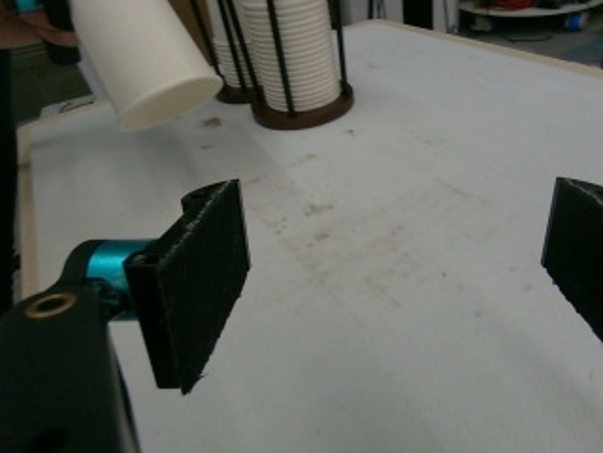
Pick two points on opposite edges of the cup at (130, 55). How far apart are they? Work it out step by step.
True size ≈ 5.9 cm
Opposite edges: (97, 75), (183, 25)
Size in pixels = √((183 - 97)² + (75 - 25)²) = 99 px
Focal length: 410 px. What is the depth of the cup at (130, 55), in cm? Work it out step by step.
Distance from the camera = focal length · true size / size in pixels = 410 · 5.9 / 99 = 24.4 cm
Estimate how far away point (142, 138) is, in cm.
41.5
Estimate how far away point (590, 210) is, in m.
0.09
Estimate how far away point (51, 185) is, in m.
0.36
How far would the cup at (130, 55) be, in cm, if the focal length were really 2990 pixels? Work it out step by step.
Distance from the camera = focal length · true size / size in pixels = 2990 · 5.9 / 99 = 178.2 cm
